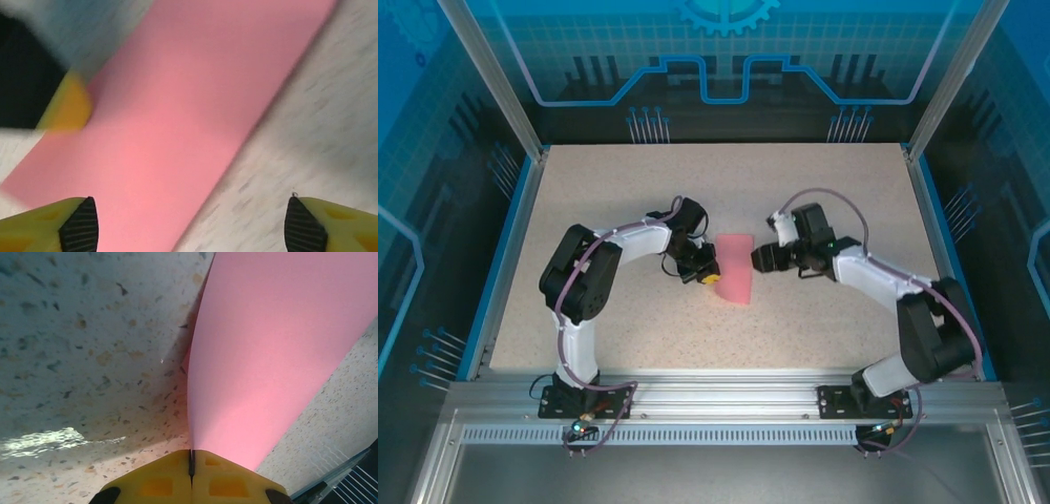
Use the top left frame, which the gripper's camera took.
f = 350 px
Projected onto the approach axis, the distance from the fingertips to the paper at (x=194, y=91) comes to 10.6 centimeters.
